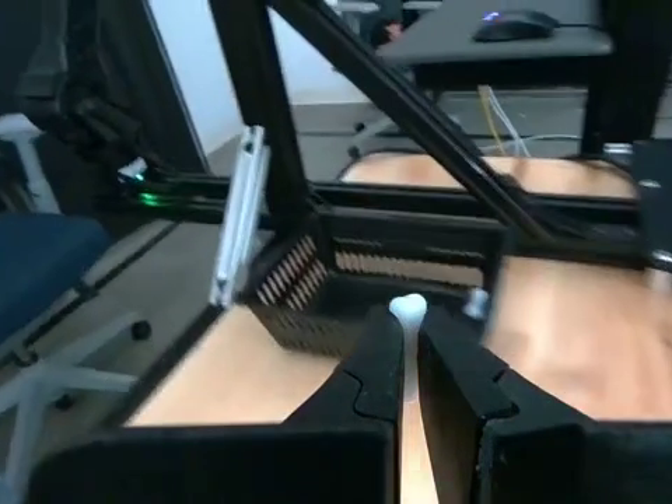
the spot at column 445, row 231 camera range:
13 inches
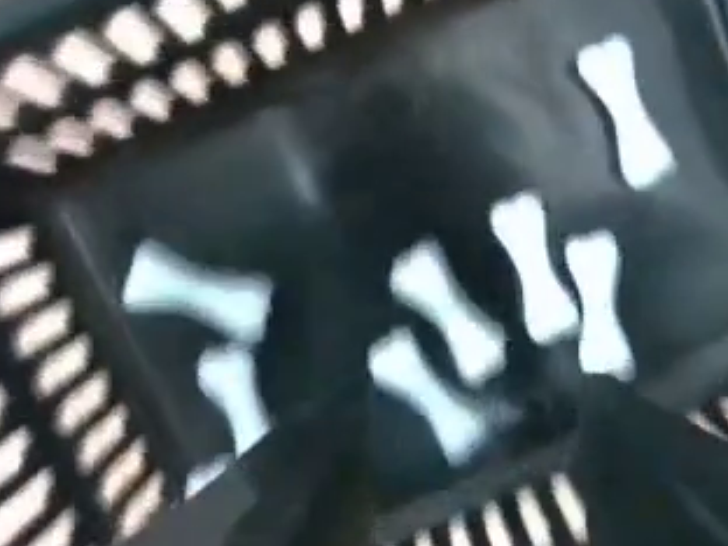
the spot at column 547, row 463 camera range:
5 inches
